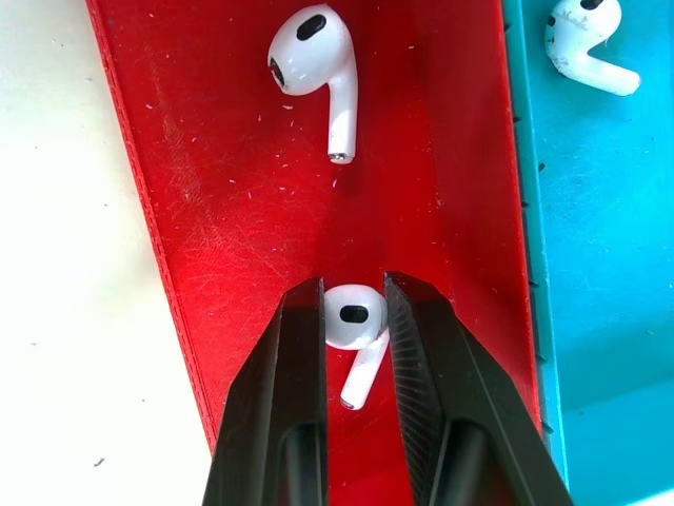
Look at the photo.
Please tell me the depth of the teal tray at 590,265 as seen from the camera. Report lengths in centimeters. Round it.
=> 14 centimeters
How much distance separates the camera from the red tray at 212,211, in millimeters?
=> 116 millimeters
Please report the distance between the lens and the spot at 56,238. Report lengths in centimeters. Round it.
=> 11 centimeters
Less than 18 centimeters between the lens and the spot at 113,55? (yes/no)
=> yes
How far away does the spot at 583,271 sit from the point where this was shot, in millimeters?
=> 144 millimeters
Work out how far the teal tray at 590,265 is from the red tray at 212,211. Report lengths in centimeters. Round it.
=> 13 centimeters
